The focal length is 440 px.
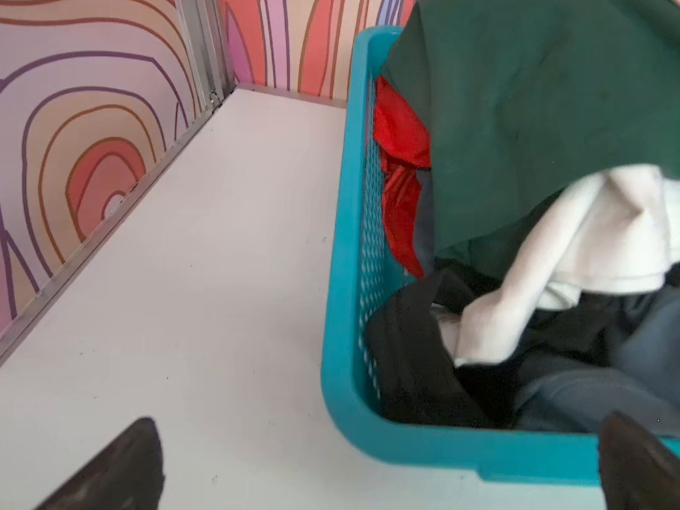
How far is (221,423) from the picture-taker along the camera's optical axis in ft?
0.93

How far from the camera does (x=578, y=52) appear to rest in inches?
8.62

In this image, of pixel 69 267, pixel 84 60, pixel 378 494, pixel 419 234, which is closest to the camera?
pixel 378 494

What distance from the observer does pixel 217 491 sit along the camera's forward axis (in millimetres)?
264

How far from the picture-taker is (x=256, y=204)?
398 millimetres

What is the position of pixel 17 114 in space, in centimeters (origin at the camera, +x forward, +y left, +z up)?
(33.9, 24.2, 10.2)

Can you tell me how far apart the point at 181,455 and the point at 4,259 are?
0.22 m

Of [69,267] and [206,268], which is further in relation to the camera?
[69,267]

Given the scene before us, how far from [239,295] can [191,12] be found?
0.33 metres

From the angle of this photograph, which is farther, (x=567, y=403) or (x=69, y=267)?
(x=69, y=267)

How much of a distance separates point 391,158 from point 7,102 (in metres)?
0.29

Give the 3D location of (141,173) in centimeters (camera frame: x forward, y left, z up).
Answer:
(48.9, 21.6, 8.7)

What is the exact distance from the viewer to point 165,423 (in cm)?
28.6

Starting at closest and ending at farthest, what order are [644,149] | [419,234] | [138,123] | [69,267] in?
1. [644,149]
2. [419,234]
3. [69,267]
4. [138,123]

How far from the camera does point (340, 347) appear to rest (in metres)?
0.20

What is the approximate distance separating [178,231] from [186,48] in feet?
0.81

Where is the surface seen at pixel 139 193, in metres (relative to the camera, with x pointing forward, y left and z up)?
(0.478, 0.211, 0.064)

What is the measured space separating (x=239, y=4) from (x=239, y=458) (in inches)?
17.26

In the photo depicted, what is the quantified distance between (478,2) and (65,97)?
13.45 inches

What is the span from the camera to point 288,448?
0.903 feet

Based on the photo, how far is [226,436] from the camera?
11.02 inches

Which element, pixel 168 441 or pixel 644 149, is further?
pixel 168 441

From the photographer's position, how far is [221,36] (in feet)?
1.67
